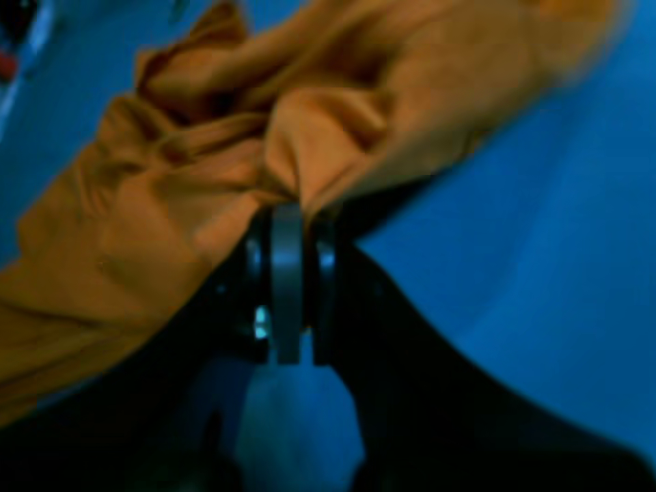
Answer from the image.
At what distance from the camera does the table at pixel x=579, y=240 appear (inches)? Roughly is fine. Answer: 6 in
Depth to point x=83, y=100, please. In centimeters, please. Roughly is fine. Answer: 35 cm
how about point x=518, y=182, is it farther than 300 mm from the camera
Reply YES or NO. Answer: NO
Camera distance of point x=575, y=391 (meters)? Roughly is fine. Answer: 0.14 m
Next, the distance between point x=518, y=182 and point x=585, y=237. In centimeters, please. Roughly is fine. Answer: 3 cm
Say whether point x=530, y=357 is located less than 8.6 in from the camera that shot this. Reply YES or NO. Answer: YES
